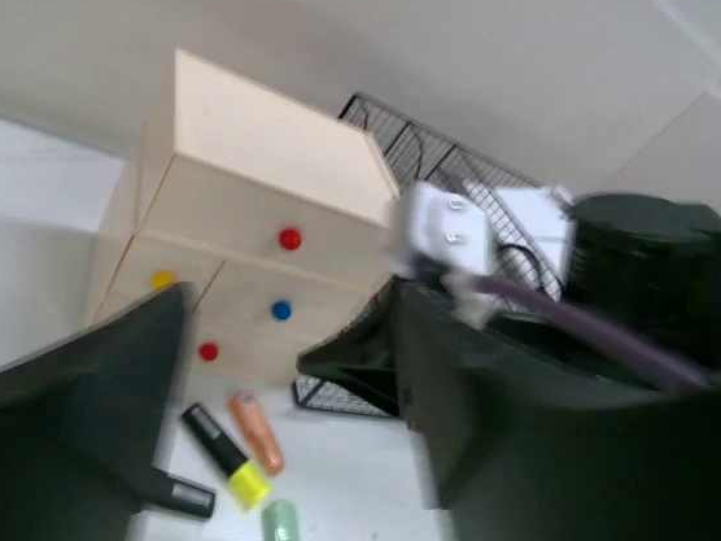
(1) which way to nudge the arm for the yellow highlighter, left or right
Solution: Left.
(2) What's the spacing between the jaw tips and the red knob at x=289, y=236?
Solution: Around 257 mm.
(3) The yellow highlighter is how far from the camera?
Solution: Around 445 mm.
